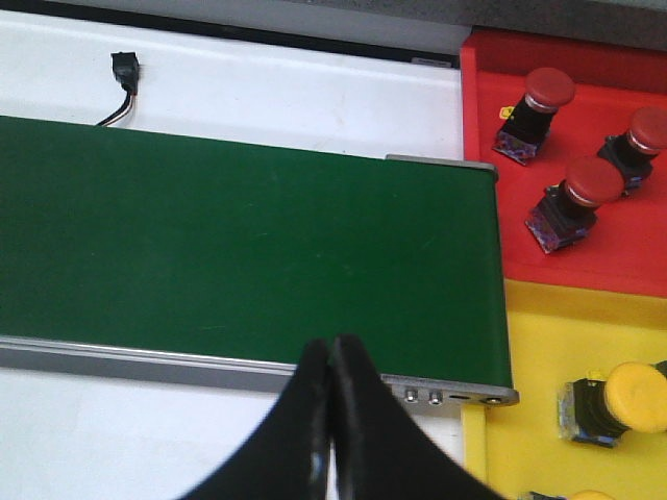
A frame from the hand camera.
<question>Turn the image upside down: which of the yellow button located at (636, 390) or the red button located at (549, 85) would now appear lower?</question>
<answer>the red button</answer>
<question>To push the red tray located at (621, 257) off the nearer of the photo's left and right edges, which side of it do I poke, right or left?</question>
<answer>left</answer>
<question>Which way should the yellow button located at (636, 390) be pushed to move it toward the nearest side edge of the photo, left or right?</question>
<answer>right</answer>
